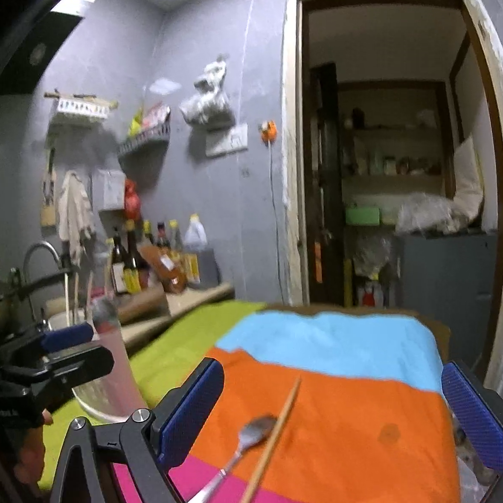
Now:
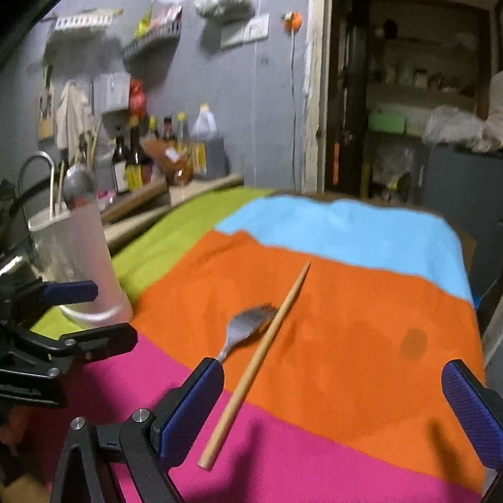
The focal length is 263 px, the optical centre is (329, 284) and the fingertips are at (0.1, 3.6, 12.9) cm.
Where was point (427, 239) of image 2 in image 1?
[400, 342]
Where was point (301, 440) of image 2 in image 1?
out of view
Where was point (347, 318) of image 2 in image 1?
[334, 420]
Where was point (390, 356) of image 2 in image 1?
[370, 447]
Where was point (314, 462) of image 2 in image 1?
out of view
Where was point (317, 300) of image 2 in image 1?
[309, 408]
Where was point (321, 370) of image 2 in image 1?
[316, 462]
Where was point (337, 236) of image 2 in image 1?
[322, 350]
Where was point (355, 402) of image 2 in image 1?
[344, 483]
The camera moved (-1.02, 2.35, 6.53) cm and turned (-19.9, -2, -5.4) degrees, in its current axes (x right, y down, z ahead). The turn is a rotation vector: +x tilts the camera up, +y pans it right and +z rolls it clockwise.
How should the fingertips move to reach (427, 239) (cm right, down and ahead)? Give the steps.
Match in image 1: (400, 342)
Lens distortion: too large to triangulate
Depth ≈ 33.8 cm
Right of the camera ≈ 13.4 cm
Down from the camera ≈ -6.0 cm
From the fingertips = (right, down, depth) − fingertips = (13.4, -6.0, 33.8) − (0.1, 3.6, 12.9) = (13.3, -9.6, 20.9) cm
If I closed now, would that point be between the fingertips? no
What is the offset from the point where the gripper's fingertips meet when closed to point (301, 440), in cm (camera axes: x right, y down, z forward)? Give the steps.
Match in image 1: out of view, so can't triangulate
Depth ≈ 13.6 cm
Right of the camera ≈ -1.7 cm
Down from the camera ≈ 9.3 cm
From the fingertips = (right, down, depth) − fingertips = (-1.7, 9.3, 13.6) − (0.1, 3.6, 12.9) = (-1.8, 5.7, 0.7) cm
If I closed now, would that point be between the fingertips? no
